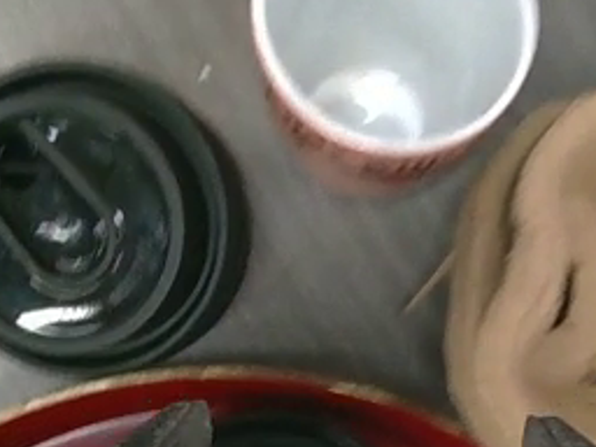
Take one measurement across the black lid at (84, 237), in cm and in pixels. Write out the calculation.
Actual span ≈ 8.0 cm
Endpoints: (84, 66), (84, 364)
Span in the image = 364 − 66 = 298 px
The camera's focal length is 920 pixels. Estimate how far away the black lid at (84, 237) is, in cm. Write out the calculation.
Distance = focal length × actual span / span in the image = 920 × 8.0 / 298 = 24.7 cm
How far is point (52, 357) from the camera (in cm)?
25.4
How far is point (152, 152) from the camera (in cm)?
23.5
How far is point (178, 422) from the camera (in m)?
0.134
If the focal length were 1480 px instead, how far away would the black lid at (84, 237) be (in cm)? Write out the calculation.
Distance = focal length × actual span / span in the image = 1480 × 8.0 / 298 = 39.7 cm
